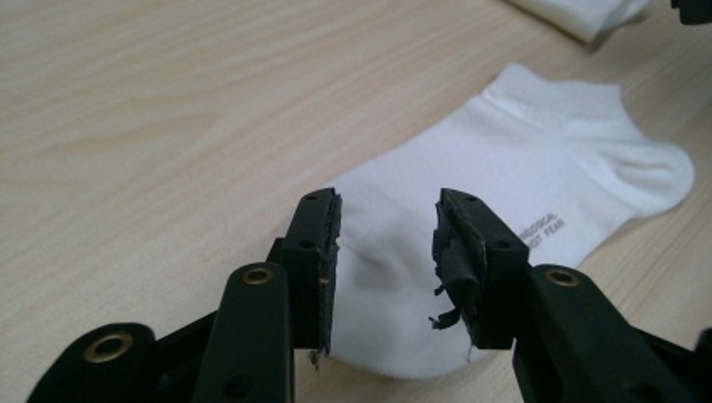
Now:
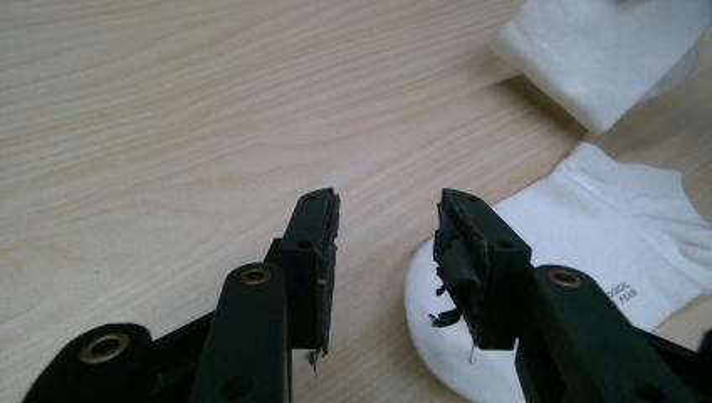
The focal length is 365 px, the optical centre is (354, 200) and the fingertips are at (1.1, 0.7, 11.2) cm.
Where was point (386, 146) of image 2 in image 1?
[284, 88]
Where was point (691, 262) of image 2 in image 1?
[625, 184]
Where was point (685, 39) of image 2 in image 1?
out of view
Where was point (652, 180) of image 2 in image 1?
[587, 98]
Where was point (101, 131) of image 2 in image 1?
out of view
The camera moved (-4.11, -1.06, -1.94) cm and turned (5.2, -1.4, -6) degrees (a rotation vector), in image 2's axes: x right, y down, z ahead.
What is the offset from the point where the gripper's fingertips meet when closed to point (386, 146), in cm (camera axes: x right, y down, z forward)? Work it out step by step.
In image 1: (284, 88)
Lens distortion: small
Without the rotation = (284, 88) rotated by (-5.2, 1.4, 6) degrees = (305, 118)
Parallax in x = 305 - 386 = -81 px
Pixels from centre = 305 - 354 = -49 px
Depth = (focal length * move right - pixels from centre * move ahead) / parallax = (365 * (-4.11) - (-49) * (-1.94)) / (-81) = (-1500.15 - 95.06) / (-81) = -1595.21 / (-81) = 19.7 cm
Right of the camera = (x - centre x) * depth / focal length = (386 - 354) * 19.7 / 365 = 1.7 cm
Down from the camera = (y - centre y) * depth / focal length = (146 - 200) * 19.7 / 365 = -2.9 cm
Offset = (right, down, depth) - fingertips = (1.7, -2.9, 19.7) - (1.1, 0.7, 11.2) = (0.6, -3.6, 8.5) cm
Between the fingers? no
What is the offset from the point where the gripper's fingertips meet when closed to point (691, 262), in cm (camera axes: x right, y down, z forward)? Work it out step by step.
In image 1: (625, 184)
Lens distortion: small
Without the rotation = (625, 184) rotated by (-5.2, 1.4, 6) degrees = (639, 247)
Parallax in x = 639 - 691 = -52 px
Pixels from centre = 639 - 354 = 285 px
Depth = (focal length * move right - pixels from centre * move ahead) / parallax = (365 * (-4.11) - 285 * (-1.94)) / (-52) = (-1500.15 - (-552.9)) / (-52) = -947.25 / (-52) = 18.2 cm
Right of the camera ~ 17.0 cm
Down from the camera ~ 3.1 cm
Offset = (right, down, depth) - fingertips = (17.0, 3.1, 18.2) - (1.1, 0.7, 11.2) = (15.9, 2.4, 7.0) cm
Between the fingers? no
